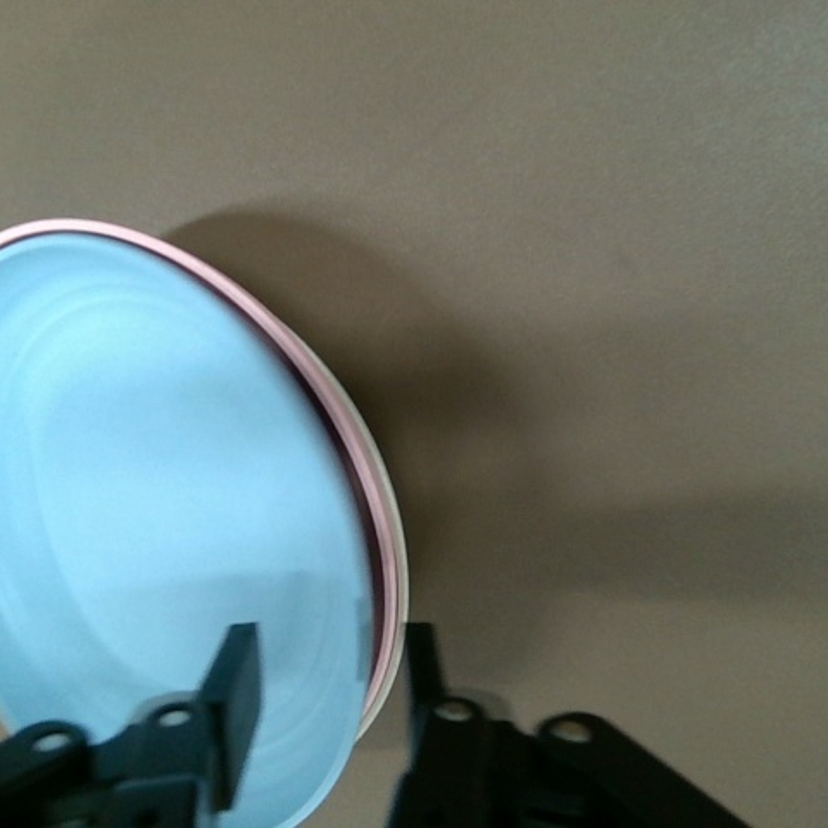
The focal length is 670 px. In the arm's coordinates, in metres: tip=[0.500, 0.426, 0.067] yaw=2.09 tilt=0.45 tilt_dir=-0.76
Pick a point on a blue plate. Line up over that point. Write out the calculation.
Blue plate: pixel (128, 502)
Where the gripper would land: (360, 623)
Gap right in the image: about -0.097 m
Gap up in the image: about 0.014 m
Image right, in the arm's axes = (cos(yaw), sin(yaw)) = (cos(2.09), sin(2.09)) = (-0.496, 0.868)
Image up, in the arm's axes = (-sin(yaw), cos(yaw)) = (-0.868, -0.496)
Move = gap right * image right + gap up * image up = -0.097 * (-0.496, 0.868) + 0.014 * (-0.868, -0.496) = (0.036, -0.091) m
Target = tip + move = (0.500, 0.426) + (0.036, -0.091) = (0.536, 0.335) m
Length of the move = sqrt(0.036^2 + (-0.091)^2) = 0.098 m
Lined up before moving (within 0.02 m)? 0.098 >= 0.02, so no
